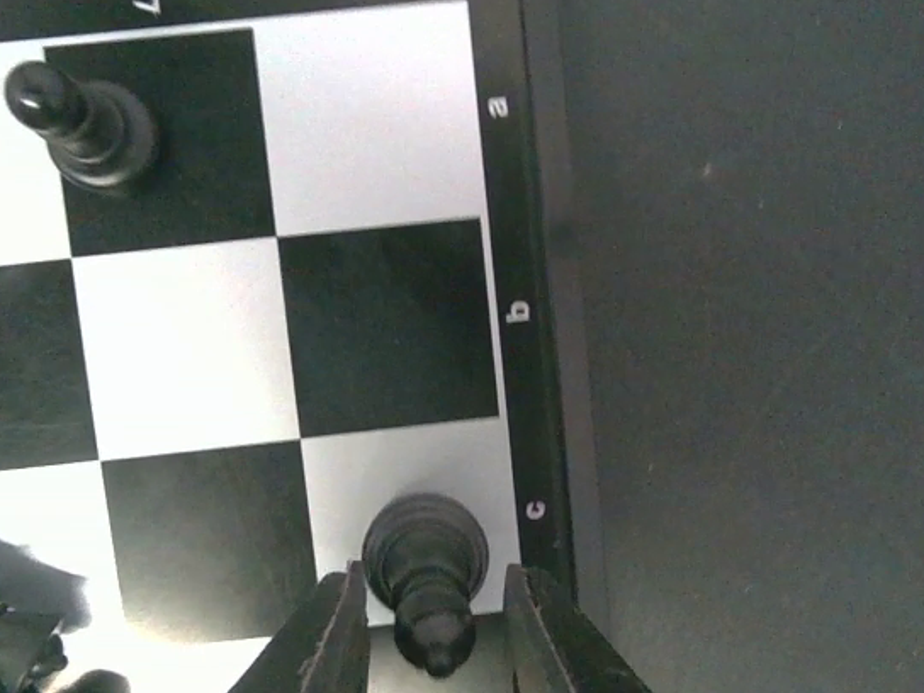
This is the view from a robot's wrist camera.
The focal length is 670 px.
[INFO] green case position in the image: not found
